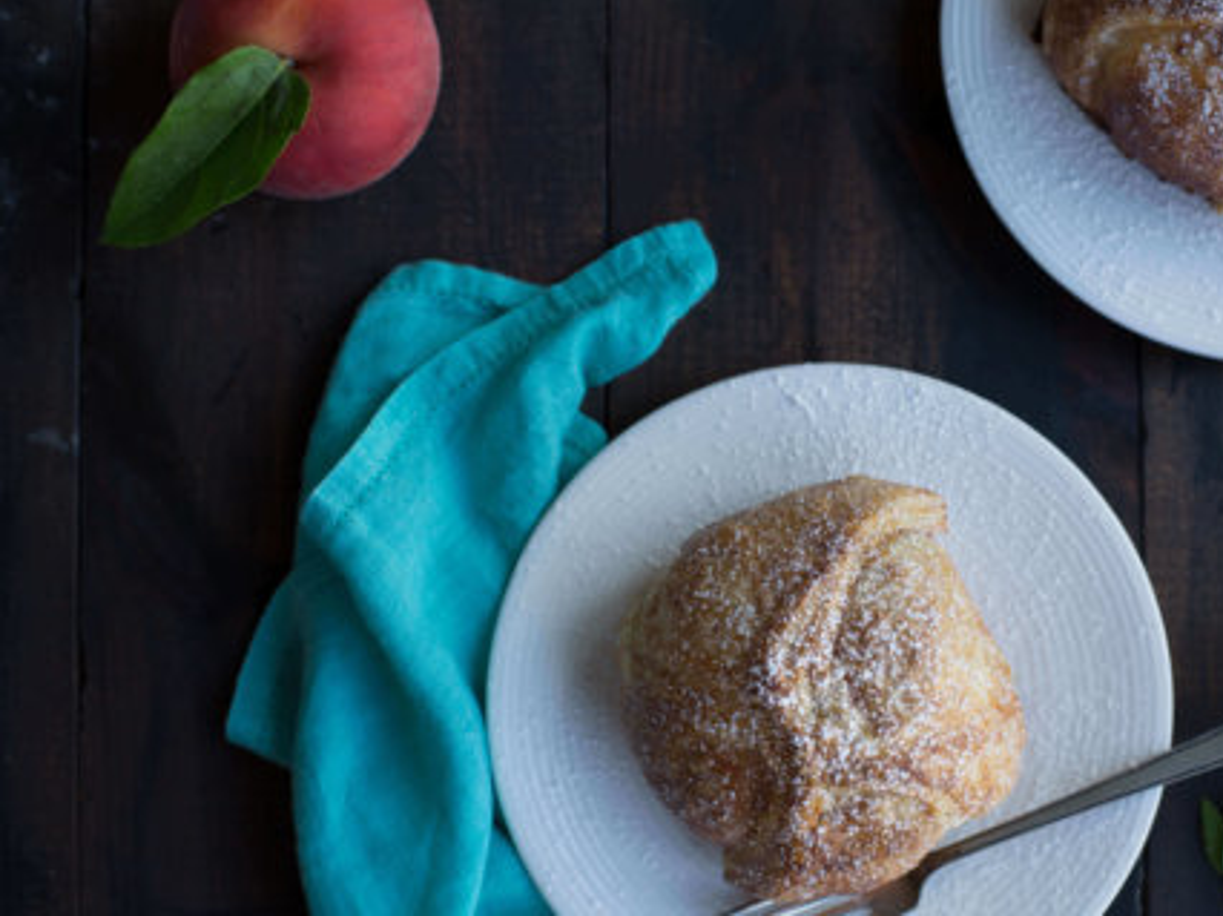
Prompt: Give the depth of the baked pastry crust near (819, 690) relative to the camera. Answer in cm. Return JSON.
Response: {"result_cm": 63}

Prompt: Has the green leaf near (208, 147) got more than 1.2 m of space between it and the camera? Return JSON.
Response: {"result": false}

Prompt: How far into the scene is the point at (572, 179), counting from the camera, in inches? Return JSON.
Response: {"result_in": 28}

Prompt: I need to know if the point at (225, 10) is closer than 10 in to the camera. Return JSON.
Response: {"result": false}

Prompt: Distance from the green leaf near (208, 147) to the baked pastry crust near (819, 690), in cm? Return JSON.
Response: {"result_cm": 22}

